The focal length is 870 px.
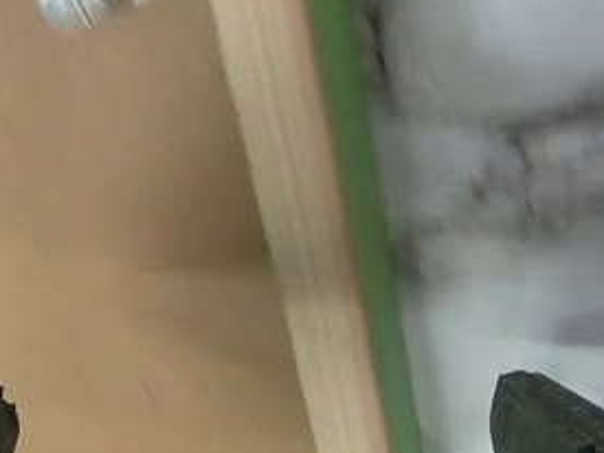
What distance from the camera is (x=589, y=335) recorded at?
157 mm

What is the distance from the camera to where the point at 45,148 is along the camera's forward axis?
0.17 metres

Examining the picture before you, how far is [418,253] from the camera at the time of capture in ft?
0.53

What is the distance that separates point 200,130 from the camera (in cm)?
15.7

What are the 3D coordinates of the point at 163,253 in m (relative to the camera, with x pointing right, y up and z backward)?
(-0.028, -0.006, -0.174)

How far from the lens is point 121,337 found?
18.9 cm

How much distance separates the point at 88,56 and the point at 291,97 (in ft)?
0.15

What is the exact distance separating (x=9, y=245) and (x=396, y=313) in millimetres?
85

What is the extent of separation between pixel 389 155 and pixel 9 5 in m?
0.07

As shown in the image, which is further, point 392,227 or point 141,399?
point 141,399

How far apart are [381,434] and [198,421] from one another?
0.05 meters

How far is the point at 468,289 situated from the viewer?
16.1cm

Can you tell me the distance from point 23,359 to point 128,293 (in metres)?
0.04

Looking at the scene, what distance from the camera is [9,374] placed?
0.684 feet

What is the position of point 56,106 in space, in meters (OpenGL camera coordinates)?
(-0.047, 0.023, -0.165)

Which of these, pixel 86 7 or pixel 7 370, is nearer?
pixel 86 7

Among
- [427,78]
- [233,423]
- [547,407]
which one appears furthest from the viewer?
[233,423]

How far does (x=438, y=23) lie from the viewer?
0.455ft

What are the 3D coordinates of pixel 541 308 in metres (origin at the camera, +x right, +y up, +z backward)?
(0.044, -0.015, -0.158)

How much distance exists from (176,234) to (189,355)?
0.03m

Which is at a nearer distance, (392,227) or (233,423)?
(392,227)

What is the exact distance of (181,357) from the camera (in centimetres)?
18.6

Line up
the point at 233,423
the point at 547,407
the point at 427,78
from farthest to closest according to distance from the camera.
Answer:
the point at 233,423 > the point at 427,78 > the point at 547,407
